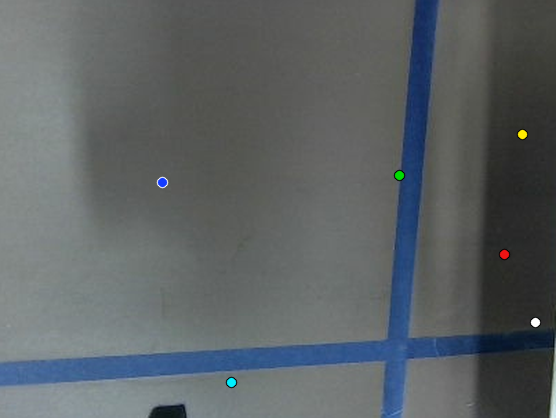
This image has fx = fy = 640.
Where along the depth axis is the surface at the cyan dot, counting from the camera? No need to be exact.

0.28 m

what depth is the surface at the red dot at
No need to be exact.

0.29 m

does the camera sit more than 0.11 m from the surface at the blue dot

yes

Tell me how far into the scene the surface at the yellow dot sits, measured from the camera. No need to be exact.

0.27 m

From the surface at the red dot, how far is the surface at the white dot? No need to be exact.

0.04 m

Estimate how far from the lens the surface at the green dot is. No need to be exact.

0.27 m

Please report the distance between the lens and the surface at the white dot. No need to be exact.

0.30 m

